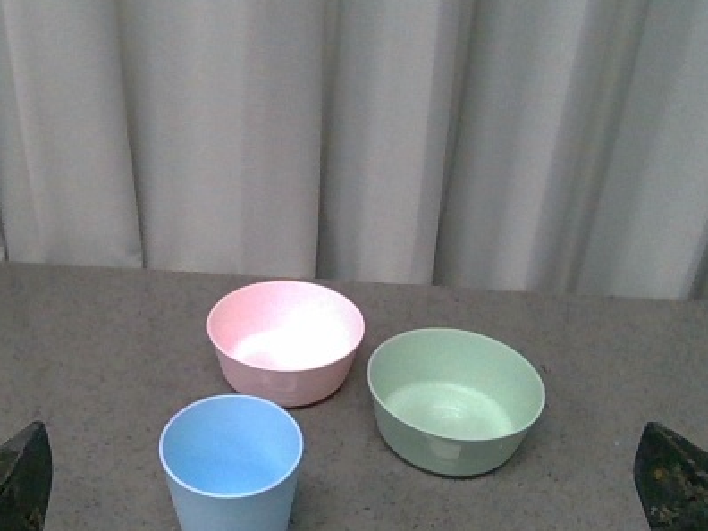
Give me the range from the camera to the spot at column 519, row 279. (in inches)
28.1 in
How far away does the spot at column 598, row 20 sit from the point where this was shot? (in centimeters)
59.2 cm
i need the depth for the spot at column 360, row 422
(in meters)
0.516 m
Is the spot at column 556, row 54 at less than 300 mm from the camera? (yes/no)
no
